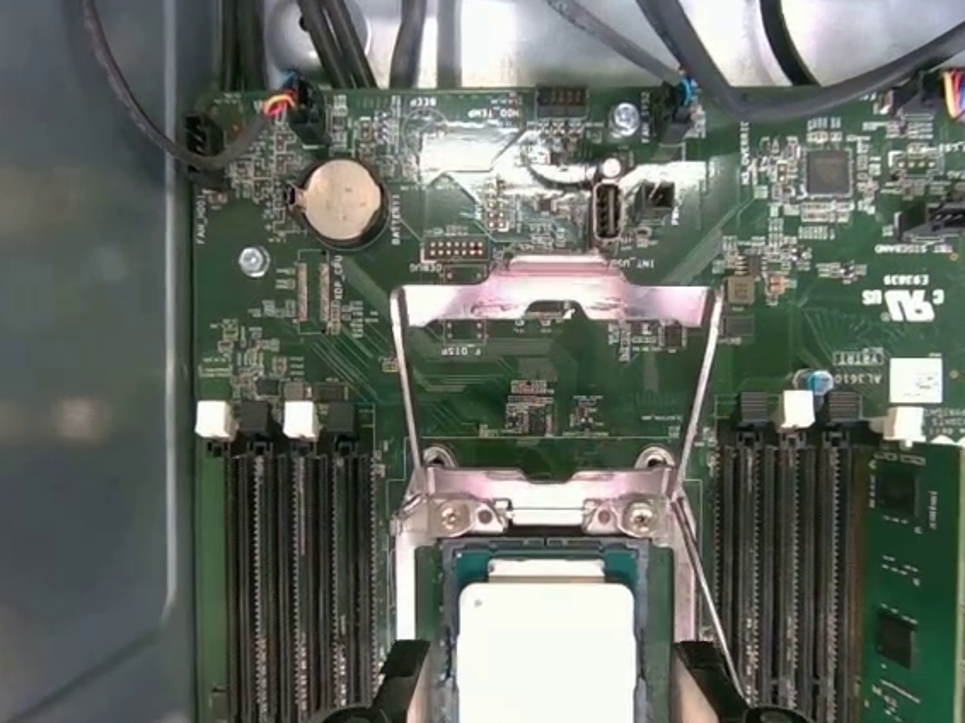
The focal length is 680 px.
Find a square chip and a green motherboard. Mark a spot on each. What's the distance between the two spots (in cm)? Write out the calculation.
Square chip: at (826, 166), depth ≈ 17.0 cm
Green motherboard: at (878, 242), depth ≈ 17.0 cm
Gap across the image ≈ 2.4 cm
Depth gap = 17.0 − 17.0 = 0.0 cm
Distance = √(gap across the image² + depth gap²) = √(2.4² + 0.0²) = 2.4 cm
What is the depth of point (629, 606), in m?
0.164
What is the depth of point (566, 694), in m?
0.164
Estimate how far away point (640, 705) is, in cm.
16.8
